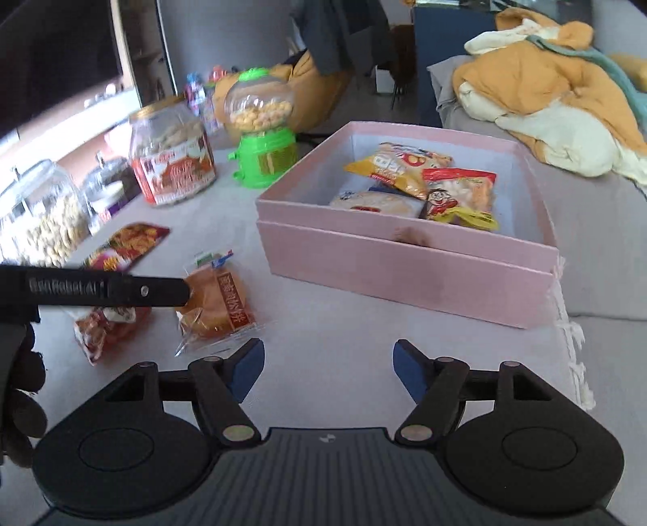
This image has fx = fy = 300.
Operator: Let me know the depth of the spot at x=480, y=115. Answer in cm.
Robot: Approx. 76.8 cm
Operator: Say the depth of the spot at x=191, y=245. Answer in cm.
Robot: Approx. 28.6 cm
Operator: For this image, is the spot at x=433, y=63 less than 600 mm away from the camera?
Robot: No
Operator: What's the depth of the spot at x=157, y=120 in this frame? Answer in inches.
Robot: Approx. 12.0 in
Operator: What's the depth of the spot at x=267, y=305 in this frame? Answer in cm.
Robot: Approx. 21.5 cm
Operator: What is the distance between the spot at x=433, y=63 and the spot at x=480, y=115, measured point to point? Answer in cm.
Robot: Approx. 59.0 cm
